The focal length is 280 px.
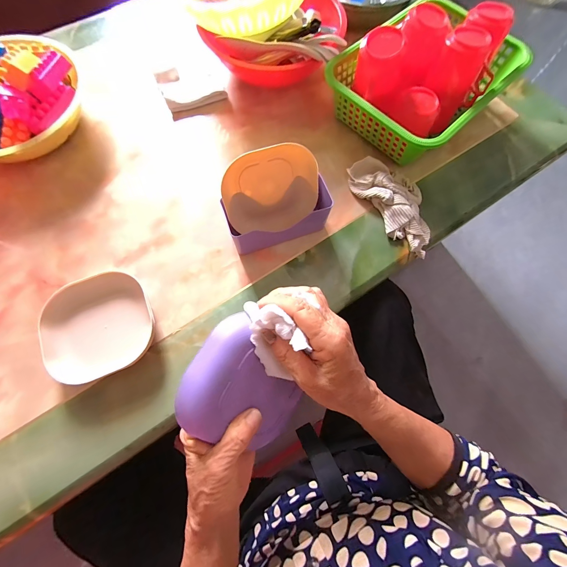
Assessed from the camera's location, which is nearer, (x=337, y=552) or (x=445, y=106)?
(x=337, y=552)

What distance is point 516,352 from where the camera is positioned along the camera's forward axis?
0.893m

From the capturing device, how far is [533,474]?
0.914 m

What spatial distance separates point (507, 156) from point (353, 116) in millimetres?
273

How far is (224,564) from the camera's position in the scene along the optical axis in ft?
0.825

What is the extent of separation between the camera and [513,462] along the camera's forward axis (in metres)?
0.922

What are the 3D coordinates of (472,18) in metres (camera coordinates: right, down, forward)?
(0.285, -0.399, 0.419)

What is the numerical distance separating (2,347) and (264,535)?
1.370ft

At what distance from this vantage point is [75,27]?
1.895ft

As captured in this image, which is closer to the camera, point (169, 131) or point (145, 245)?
point (145, 245)

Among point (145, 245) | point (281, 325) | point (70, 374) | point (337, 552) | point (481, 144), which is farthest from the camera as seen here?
point (481, 144)

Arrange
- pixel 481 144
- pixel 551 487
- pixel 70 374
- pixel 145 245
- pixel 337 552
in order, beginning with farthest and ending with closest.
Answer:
1. pixel 551 487
2. pixel 481 144
3. pixel 145 245
4. pixel 70 374
5. pixel 337 552

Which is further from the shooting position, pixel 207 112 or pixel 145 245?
pixel 207 112

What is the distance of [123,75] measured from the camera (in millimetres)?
503

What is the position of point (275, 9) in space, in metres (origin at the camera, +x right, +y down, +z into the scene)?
(-0.011, -0.388, 0.394)

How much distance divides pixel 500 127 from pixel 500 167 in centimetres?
9.4

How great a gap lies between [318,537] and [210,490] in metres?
0.127

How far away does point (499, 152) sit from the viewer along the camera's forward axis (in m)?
0.475

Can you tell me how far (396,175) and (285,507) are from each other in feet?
1.634

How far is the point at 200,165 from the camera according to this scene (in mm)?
463

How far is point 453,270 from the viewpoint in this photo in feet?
2.888

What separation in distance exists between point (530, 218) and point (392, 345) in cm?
104.6

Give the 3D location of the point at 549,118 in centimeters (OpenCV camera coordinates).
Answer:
(49.3, -30.7, 51.5)
